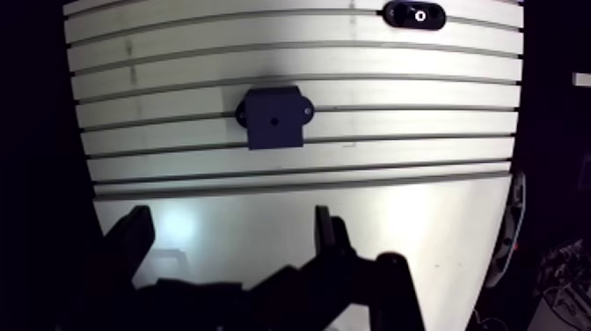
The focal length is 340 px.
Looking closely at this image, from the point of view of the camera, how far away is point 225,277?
2.019ft

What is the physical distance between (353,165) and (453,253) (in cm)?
29.7

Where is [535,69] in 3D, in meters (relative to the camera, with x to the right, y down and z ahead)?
(1.307, -0.563, 1.402)

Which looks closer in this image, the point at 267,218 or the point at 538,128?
the point at 267,218

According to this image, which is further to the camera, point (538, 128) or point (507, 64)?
point (538, 128)

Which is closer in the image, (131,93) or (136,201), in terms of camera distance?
(131,93)

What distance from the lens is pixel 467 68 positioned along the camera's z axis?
0.49 metres

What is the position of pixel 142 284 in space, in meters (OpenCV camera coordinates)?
(-0.304, 0.224, 0.613)

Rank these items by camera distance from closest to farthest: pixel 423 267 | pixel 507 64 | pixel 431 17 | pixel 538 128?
pixel 431 17 < pixel 507 64 < pixel 423 267 < pixel 538 128

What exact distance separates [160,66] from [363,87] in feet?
1.03

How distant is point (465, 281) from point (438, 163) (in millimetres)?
301

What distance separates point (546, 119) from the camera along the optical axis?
1.51 metres

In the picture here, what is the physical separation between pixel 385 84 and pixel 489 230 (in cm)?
37.9

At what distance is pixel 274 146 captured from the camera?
0.46m

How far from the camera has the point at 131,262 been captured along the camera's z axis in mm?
140

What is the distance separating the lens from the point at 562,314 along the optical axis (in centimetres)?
172.7

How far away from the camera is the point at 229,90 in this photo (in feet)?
1.61

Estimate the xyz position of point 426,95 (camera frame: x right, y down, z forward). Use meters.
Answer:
(0.219, -0.129, 0.507)

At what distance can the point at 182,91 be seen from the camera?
0.49 meters

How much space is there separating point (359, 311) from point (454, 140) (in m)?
0.39

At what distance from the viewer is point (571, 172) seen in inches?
65.57

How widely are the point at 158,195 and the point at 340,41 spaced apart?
0.39 meters

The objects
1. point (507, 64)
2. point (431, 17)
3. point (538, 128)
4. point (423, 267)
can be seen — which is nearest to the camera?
point (431, 17)
